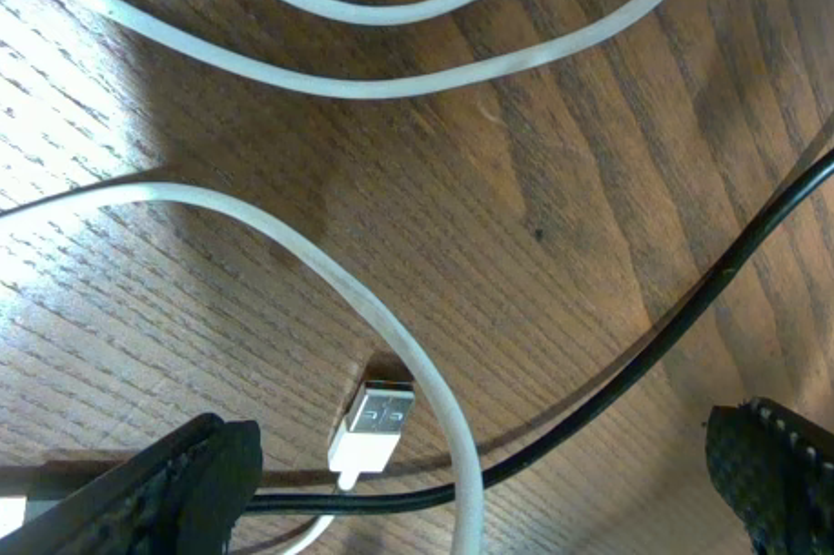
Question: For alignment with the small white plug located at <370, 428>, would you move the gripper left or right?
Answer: left

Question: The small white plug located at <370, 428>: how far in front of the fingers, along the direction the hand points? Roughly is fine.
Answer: about 3 centimetres

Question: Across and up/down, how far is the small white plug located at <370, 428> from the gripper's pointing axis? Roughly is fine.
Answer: 2 centimetres to the left / 3 centimetres down

